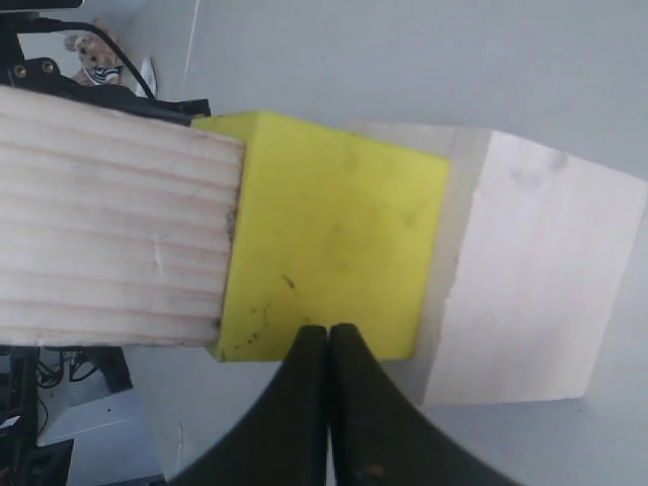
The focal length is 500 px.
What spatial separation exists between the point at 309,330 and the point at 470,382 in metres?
0.069

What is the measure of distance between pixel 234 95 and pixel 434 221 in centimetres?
46.5

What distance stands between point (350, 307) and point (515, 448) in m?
0.123

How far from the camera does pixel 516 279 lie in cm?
15.4

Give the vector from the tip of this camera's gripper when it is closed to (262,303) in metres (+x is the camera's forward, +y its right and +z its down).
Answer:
(0.004, -0.016, -0.014)

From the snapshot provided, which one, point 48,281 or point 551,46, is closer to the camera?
point 48,281

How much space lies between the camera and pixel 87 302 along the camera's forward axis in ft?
0.353

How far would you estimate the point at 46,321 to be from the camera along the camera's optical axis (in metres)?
0.104

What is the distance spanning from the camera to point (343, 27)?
375mm

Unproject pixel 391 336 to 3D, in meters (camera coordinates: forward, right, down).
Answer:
(0.146, 0.020, 0.033)

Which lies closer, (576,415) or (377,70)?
(576,415)

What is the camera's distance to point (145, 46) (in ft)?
3.646

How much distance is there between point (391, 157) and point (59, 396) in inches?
54.32

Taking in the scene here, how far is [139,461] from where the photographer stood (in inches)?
50.03

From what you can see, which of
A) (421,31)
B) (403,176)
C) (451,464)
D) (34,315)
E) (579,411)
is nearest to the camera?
(451,464)

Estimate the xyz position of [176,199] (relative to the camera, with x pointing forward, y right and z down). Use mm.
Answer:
(112, -33, -5)

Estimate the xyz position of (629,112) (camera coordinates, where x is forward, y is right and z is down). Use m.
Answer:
(0.188, 0.114, -0.041)

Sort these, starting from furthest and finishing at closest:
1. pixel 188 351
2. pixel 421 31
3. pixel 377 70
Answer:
pixel 188 351 > pixel 377 70 > pixel 421 31

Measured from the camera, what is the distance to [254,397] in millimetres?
421

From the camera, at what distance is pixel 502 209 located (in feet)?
0.471

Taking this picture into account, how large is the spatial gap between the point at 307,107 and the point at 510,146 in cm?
28.7

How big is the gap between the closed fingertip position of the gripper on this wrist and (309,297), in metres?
0.018

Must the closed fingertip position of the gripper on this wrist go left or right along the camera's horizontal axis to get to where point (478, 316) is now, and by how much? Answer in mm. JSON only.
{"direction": "right", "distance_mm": 45}

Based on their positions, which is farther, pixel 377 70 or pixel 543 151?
pixel 377 70

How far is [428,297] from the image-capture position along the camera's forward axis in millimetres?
146

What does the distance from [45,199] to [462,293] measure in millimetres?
108

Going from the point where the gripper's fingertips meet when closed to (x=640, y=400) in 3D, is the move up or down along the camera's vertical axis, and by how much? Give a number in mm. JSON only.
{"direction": "down", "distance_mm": 27}
